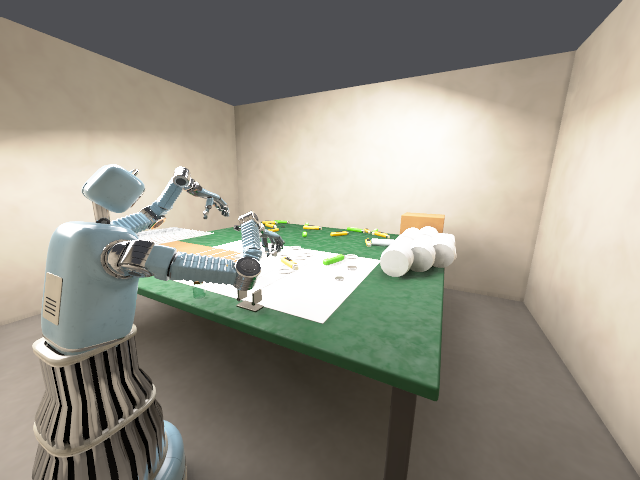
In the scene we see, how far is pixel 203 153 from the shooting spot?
152.38 inches

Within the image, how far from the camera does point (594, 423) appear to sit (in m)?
1.415

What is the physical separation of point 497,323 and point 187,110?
465.5 centimetres

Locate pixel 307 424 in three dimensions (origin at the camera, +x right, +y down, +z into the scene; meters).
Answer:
(-0.069, 1.019, 1.375)

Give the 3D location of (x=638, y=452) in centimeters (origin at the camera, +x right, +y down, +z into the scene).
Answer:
(150.5, 100.4, 117.6)

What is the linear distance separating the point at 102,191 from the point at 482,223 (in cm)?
341.7

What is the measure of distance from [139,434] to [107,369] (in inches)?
10.81

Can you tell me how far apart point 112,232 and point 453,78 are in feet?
11.513

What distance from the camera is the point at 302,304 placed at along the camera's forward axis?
1.208 meters

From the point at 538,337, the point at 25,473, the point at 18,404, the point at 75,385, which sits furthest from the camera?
the point at 538,337

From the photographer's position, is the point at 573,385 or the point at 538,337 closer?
the point at 573,385

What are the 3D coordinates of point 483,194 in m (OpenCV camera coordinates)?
(1.915, -0.533, 2.915)

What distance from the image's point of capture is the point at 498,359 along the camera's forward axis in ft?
6.338

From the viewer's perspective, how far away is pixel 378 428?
1360 mm

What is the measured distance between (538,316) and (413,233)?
1617 mm

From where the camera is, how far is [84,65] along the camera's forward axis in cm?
254.1

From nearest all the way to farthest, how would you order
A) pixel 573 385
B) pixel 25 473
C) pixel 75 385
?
pixel 75 385
pixel 25 473
pixel 573 385

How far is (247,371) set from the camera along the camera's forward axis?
1755 millimetres

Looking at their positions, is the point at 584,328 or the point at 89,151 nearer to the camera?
the point at 584,328

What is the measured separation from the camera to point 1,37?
206.9 centimetres

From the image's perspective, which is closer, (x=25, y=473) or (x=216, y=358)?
(x=25, y=473)

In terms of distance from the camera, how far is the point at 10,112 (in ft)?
7.067

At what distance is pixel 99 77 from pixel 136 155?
0.809m
